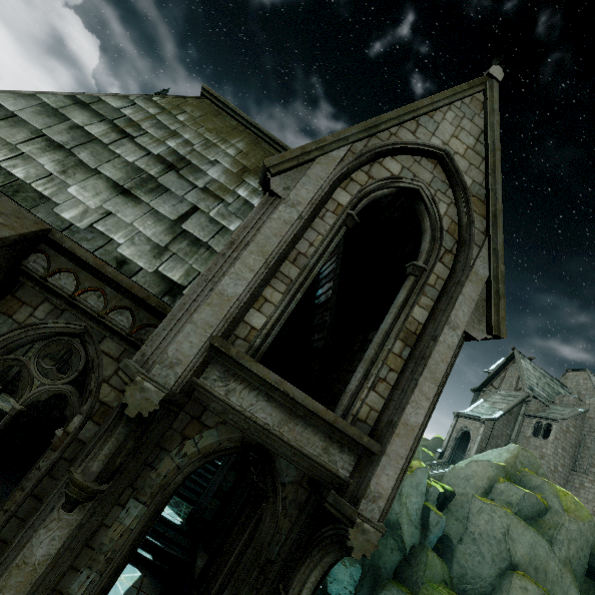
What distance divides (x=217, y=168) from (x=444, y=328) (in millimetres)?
6610

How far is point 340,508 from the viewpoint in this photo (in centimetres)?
480

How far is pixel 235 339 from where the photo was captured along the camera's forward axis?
17.0ft

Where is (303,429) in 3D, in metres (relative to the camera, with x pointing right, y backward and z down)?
(0.09, -5.09, 2.07)

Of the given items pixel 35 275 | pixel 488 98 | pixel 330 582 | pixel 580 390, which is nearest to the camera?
pixel 35 275

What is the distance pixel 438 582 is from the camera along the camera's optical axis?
17957mm

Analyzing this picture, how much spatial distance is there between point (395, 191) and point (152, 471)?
691 cm

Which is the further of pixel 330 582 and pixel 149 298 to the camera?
pixel 330 582

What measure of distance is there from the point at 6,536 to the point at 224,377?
157 inches

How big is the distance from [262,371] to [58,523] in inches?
144

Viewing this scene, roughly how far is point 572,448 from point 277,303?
38163mm

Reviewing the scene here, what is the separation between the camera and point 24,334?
5534mm

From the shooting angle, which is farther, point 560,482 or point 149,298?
point 560,482

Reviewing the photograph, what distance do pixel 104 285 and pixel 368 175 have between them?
5.28 metres

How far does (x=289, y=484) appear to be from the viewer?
19.5 ft

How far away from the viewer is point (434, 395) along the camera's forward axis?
5481 mm

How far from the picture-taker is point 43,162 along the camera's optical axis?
6.21 m

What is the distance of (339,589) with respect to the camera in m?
18.1

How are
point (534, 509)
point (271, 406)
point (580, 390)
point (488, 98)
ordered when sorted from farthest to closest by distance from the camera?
1. point (580, 390)
2. point (534, 509)
3. point (488, 98)
4. point (271, 406)

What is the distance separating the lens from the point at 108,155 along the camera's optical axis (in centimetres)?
699

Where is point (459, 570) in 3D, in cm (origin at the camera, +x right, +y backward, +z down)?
(973, -1926, 1636)

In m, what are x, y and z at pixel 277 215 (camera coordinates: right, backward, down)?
(-0.33, -5.50, -1.41)

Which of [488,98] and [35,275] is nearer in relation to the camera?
[35,275]
